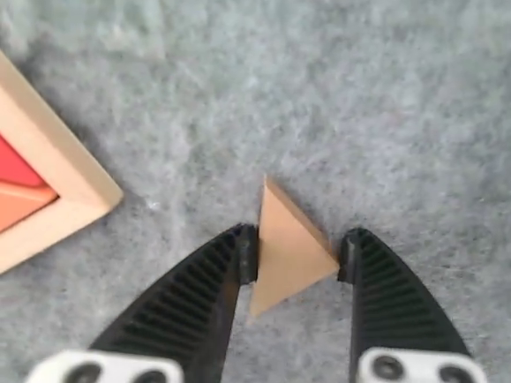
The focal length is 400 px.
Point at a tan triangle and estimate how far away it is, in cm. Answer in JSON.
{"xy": [284, 260], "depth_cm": 11.9}
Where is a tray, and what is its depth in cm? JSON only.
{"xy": [56, 179], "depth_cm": 10.1}
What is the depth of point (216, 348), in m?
0.090
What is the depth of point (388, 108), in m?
0.103
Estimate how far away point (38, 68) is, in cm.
9.7
